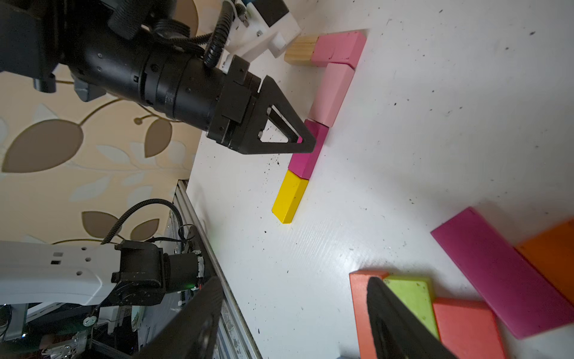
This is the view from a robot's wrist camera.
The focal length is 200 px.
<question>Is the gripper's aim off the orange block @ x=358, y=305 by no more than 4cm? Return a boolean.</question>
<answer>False</answer>
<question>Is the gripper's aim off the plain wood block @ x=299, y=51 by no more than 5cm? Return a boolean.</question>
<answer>False</answer>
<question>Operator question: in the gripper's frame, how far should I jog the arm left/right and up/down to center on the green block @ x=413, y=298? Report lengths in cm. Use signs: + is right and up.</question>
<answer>(8.2, -4.3)</answer>
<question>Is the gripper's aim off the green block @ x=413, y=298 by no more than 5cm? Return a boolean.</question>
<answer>False</answer>
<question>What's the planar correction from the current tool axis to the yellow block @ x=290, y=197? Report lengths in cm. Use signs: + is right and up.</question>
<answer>(-0.3, -4.0)</answer>
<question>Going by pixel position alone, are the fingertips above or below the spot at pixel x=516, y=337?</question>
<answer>Above</answer>
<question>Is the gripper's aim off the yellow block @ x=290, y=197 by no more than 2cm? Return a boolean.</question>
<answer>False</answer>
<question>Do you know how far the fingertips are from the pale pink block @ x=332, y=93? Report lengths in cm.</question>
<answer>18.2</answer>
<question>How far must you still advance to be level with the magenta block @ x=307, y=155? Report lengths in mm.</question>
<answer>151</answer>
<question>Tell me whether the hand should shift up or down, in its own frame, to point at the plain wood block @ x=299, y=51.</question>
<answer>up</answer>
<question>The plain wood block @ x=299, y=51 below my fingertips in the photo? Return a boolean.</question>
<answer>False</answer>
